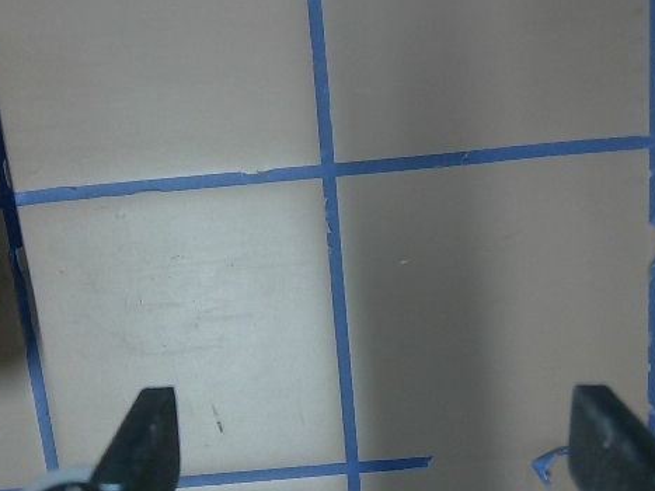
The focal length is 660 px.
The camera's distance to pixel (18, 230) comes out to 49 centimeters.
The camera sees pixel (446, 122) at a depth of 48 centimeters.
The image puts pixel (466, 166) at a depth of 48 centimeters.
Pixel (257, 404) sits 52 centimeters from the camera.
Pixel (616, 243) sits 49 centimeters from the camera.
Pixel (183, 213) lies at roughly 49 centimeters from the camera.
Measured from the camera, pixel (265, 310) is 50 centimeters away.
